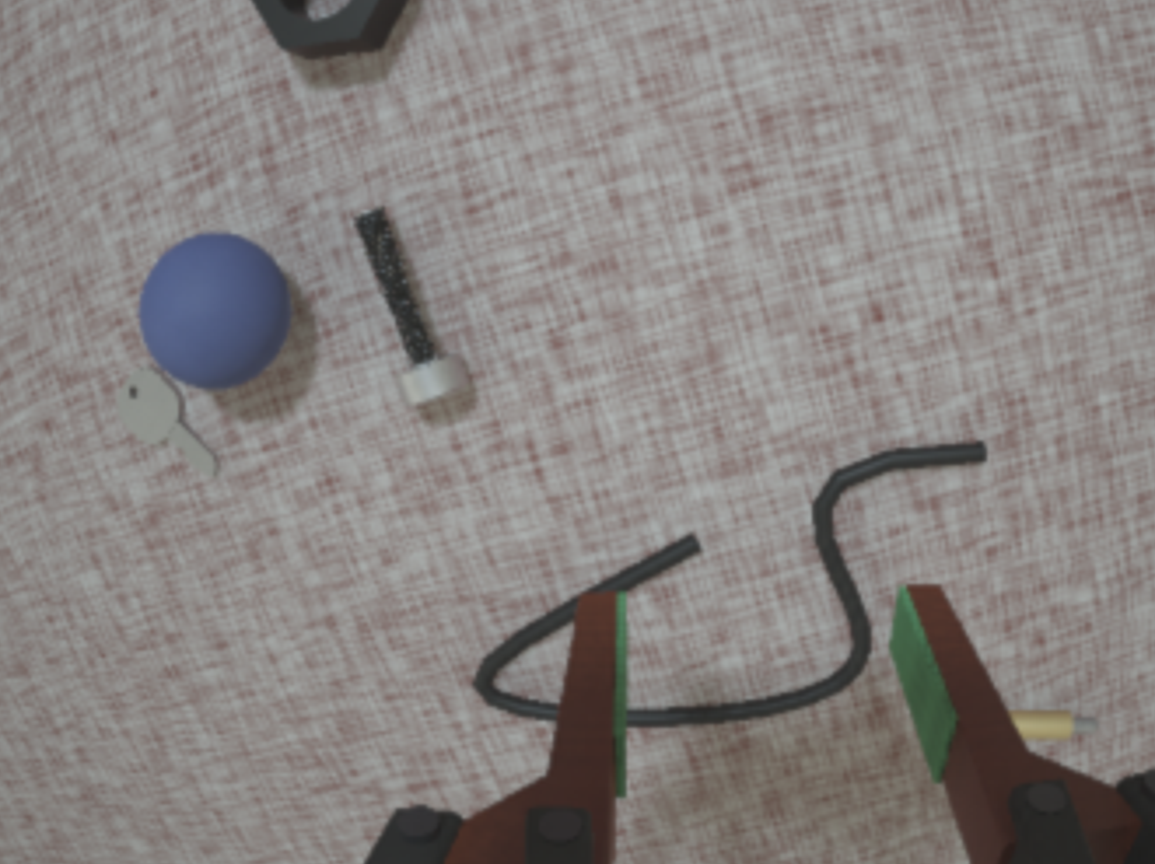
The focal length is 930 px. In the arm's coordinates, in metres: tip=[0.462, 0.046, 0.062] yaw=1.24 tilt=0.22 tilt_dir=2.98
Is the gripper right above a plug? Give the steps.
Plug: pixel (1051, 725)
Spot straight below the gripper: (725, 431)
Gap right in the image ≈ 0.105 m
Gap up in the image ≈ -0.094 m
Image right, in the arm's axes = (cos(yaw), sin(yaw)) = (cos(1.24), sin(1.24)) = (0.325, 0.946)
Image up, in the arm's axes = (-sin(yaw), cos(yaw)) = (-0.946, 0.325)
Move = gap right × image right + gap up × image up = 0.105 × (0.325, 0.946) + (-0.094) × (-0.946, 0.325) = (0.123, 0.069) m
Goal = tip + move = (0.462, 0.046) + (0.123, 0.069) = (0.585, 0.115) m
Length of the move = √(0.123² + 0.069²) = 0.141 m
Lined up (within 0.02 m)? 0.141 ≥ 0.02, so no
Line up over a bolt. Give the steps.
Bolt: pixel (397, 285)
Spot straight below the gripper: (725, 431)
Gap right in the image ≈ -0.087 m
Gap up in the image ≈ 0.043 m
Image right, in the arm's axes = (cos(yaw), sin(yaw)) = (cos(1.24), sin(1.24)) = (0.325, 0.946)
Image up, in the arm's axes = (-sin(yaw), cos(yaw)) = (-0.946, 0.325)
Move = gap right × image right + gap up × image up = -0.087 × (0.325, 0.946) + 0.043 × (-0.946, 0.325) = (-0.069, -0.068) m
Goal = tip + move = (0.462, 0.046) + (-0.069, -0.068) = (0.393, -0.022) m
Length of the move = √((-0.069)² + (-0.068)²) = 0.097 m
Lined up to begin with (within 0.02 m)? 0.097 ≥ 0.02, so no
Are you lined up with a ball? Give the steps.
Ball: pixel (215, 309)
Spot straight below the gripper: (725, 431)
Gap right in the image ≈ -0.127 m
Gap up in the image ≈ 0.041 m
Image right, in the arm's axes = (cos(yaw), sin(yaw)) = (cos(1.24), sin(1.24)) = (0.325, 0.946)
Image up, in the arm's axes = (-sin(yaw), cos(yaw)) = (-0.946, 0.325)
Move = gap right × image right + gap up × image up = -0.127 × (0.325, 0.946) + 0.041 × (-0.946, 0.325) = (-0.080, -0.107) m
Goal = tip + move = (0.462, 0.046) + (-0.080, -0.107) = (0.382, -0.061) m
Length of the move = √((-0.080)² + (-0.107)²) = 0.134 m
Lined up (within 0.02 m)? 0.134 ≥ 0.02, so no
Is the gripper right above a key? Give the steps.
Key: pixel (162, 418)
Spot straight below the gripper: (725, 431)
Gap right in the image ≈ -0.170 m
Gap up in the image ≈ 0.005 m
Image right, in the arm's axes = (cos(yaw), sin(yaw)) = (cos(1.24), sin(1.24)) = (0.325, 0.946)
Image up, in the arm's axes = (-sin(yaw), cos(yaw)) = (-0.946, 0.325)
Move = gap right × image right + gap up × image up = -0.170 × (0.325, 0.946) + 0.005 × (-0.946, 0.325) = (-0.060, -0.159) m
Goal = tip + move = (0.462, 0.046) + (-0.060, -0.159) = (0.402, -0.113) m
Length of the move = √((-0.060)² + (-0.159)²) = 0.170 m
Lined up (within 0.02 m)? 0.170 ≥ 0.02, so no
